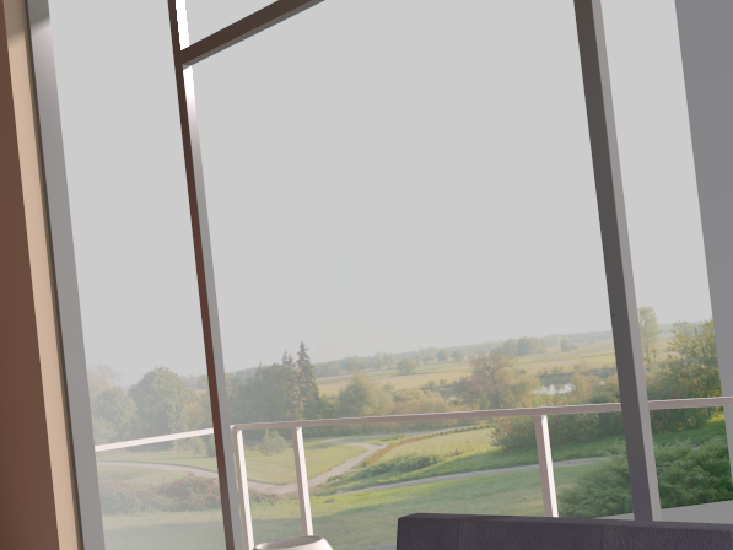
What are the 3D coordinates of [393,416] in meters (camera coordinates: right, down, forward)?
(0.10, 0.54, 4.12)

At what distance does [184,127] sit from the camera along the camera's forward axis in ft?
12.4

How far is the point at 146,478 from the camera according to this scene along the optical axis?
21.0 m

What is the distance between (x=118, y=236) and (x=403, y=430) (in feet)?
21.8

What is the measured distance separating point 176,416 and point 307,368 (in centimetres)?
267

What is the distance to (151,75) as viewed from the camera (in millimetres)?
21614

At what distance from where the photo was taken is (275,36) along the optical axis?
2174 centimetres

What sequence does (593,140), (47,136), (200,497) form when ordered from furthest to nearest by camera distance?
1. (200,497)
2. (47,136)
3. (593,140)

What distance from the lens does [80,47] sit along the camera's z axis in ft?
70.9

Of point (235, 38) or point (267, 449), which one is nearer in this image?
point (235, 38)

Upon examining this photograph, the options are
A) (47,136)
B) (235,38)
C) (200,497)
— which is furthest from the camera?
(200,497)

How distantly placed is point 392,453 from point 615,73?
8.85 metres

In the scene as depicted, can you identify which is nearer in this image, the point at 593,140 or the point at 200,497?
the point at 593,140

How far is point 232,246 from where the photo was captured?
70.2 feet

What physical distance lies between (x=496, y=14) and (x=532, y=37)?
850mm

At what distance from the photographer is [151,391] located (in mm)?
21113

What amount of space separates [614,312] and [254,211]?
63.2 ft

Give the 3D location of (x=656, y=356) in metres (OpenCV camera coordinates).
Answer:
(5.80, 1.63, 21.45)

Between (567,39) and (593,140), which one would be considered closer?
(593,140)

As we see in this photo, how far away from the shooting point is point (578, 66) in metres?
21.9

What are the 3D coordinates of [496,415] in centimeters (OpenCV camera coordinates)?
(45, 49, 372)

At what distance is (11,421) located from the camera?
4.57 metres

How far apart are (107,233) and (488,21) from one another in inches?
337
